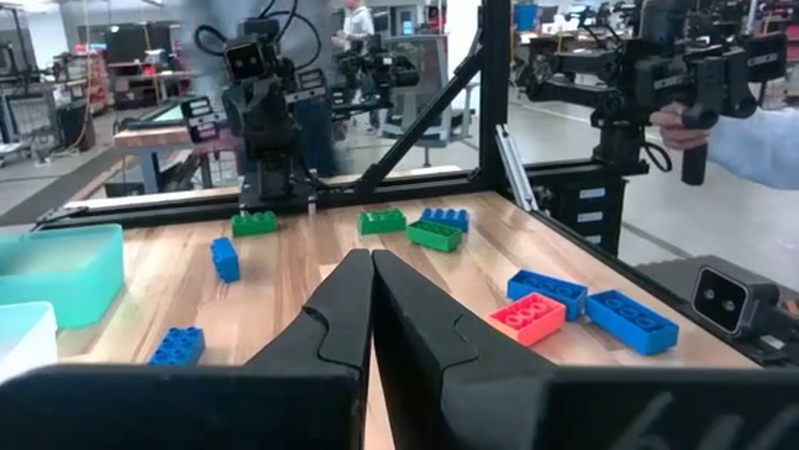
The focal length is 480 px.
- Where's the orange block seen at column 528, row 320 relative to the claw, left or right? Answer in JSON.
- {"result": "right"}
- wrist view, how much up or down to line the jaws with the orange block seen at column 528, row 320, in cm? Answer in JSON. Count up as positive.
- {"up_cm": -17.9}
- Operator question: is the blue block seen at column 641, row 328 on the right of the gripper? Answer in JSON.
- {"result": true}
